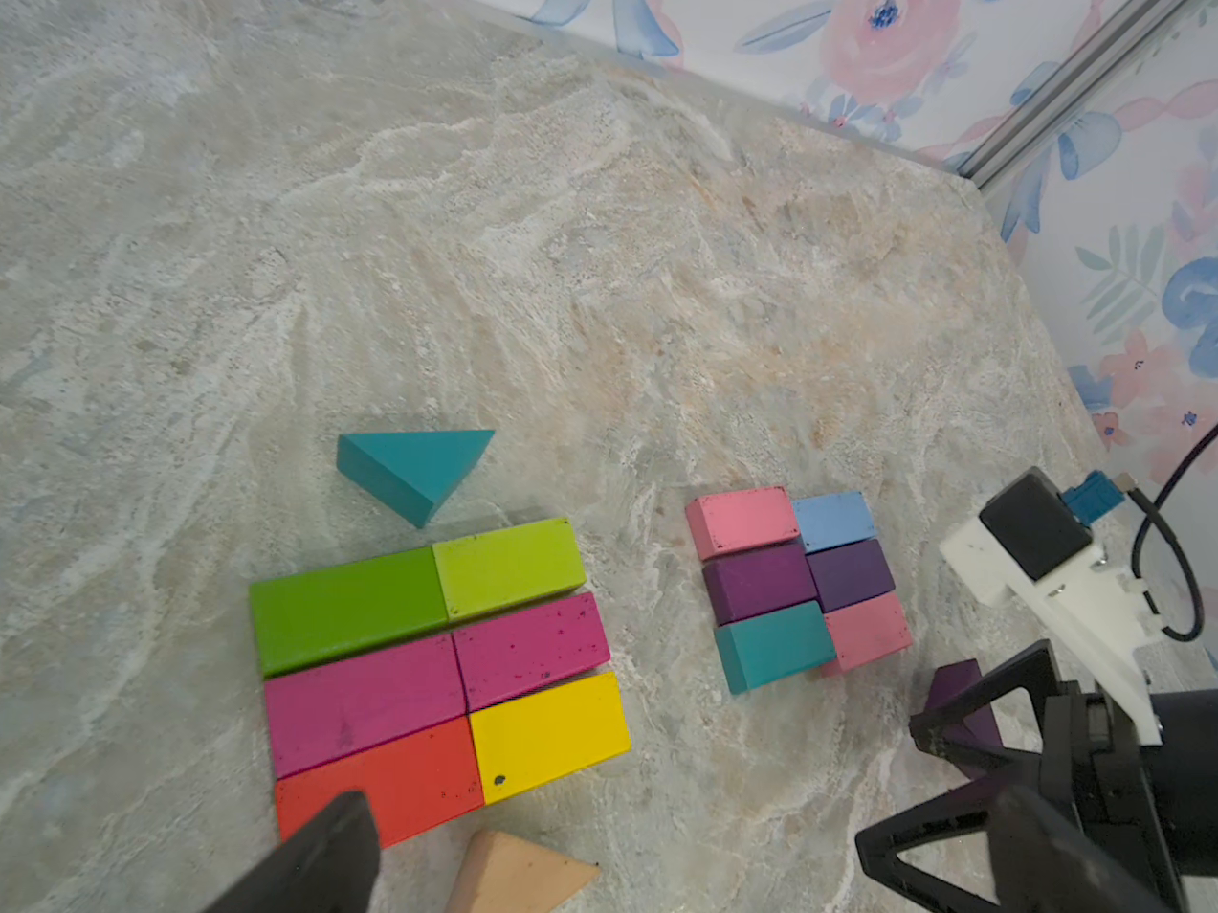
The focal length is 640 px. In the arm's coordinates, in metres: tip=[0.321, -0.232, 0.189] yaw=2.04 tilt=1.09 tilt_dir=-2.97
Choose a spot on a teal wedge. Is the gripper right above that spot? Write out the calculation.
Teal wedge: pixel (420, 469)
Going straight down, the gripper lands at: (442, 842)
Error right in the picture ≈ -0.036 m
Error up in the picture ≈ 0.116 m
Picture right, in the arm's axes = (cos(yaw), sin(yaw)) = (cos(2.04), sin(2.04)) = (-0.452, 0.892)
Picture up, in the arm's axes = (-sin(yaw), cos(yaw)) = (-0.892, -0.452)
Move = error right × picture right + error up × picture up = -0.036 × (-0.452, 0.892) + 0.116 × (-0.892, -0.452) = (-0.087, -0.085) m
New position = tip + move = (0.321, -0.232) + (-0.087, -0.085) = (0.234, -0.317) m
Length of the move = √((-0.087)² + (-0.085)²) = 0.122 m
Lined up (within 0.02 m)? 0.122 ≥ 0.02, so no
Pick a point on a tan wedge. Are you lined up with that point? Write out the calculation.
Tan wedge: pixel (504, 899)
Going straight down, the gripper lands at: (442, 842)
Error right in the picture ≈ 0.017 m
Error up in the picture ≈ -0.015 m
Picture right, in the arm's axes = (cos(yaw), sin(yaw)) = (cos(2.04), sin(2.04)) = (-0.452, 0.892)
Picture up, in the arm's axes = (-sin(yaw), cos(yaw)) = (-0.892, -0.452)
Move = error right × picture right + error up × picture up = 0.017 × (-0.452, 0.892) + (-0.015) × (-0.892, -0.452) = (0.006, 0.022) m
New position = tip + move = (0.321, -0.232) + (0.006, 0.022) = (0.327, -0.210) m
Length of the move = √(0.006² + 0.022²) = 0.023 m
Lined up (within 0.02 m)? 0.023 ≥ 0.02, so no
